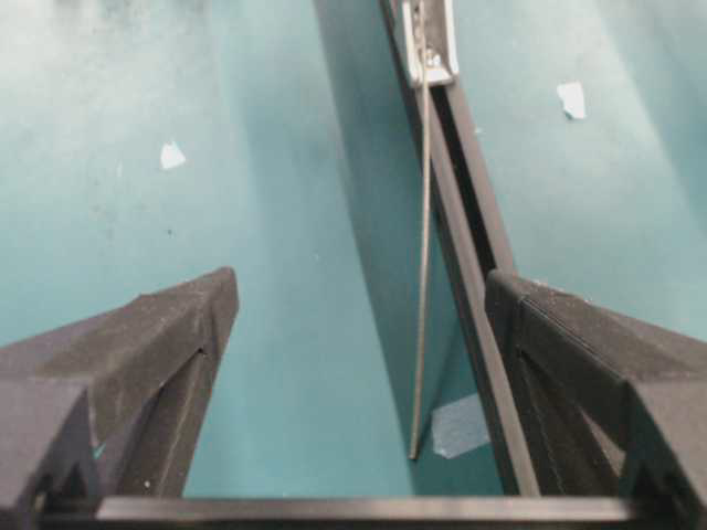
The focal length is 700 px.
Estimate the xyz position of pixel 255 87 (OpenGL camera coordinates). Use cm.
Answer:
(-3.9, 7.8, -31.7)

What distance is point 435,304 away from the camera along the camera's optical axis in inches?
10.80

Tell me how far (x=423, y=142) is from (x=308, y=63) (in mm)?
86

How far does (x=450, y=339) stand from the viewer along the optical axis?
268mm

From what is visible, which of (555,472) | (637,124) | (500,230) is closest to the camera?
(555,472)

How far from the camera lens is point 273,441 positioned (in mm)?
254

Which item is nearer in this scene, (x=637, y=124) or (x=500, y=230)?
(x=500, y=230)

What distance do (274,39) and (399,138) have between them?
7.9 cm

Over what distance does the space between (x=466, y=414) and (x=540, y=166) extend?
113mm

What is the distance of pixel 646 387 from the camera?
9.1 centimetres

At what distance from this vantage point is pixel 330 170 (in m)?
0.299

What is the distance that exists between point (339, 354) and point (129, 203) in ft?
0.359

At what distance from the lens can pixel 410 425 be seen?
256 millimetres

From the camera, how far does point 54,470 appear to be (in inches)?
3.75

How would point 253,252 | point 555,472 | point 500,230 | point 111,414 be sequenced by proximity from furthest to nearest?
point 253,252
point 500,230
point 555,472
point 111,414

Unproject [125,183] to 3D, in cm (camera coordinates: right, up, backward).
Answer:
(-9.1, 3.3, -29.7)

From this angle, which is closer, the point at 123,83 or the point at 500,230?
the point at 500,230

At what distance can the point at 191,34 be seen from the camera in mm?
330

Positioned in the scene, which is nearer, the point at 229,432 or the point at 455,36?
the point at 229,432

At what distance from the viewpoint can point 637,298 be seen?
275 millimetres

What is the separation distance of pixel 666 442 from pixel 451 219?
16.8cm

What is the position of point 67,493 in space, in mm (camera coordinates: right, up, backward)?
(-39, -34, -101)

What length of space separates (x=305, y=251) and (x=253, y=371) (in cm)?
5.3
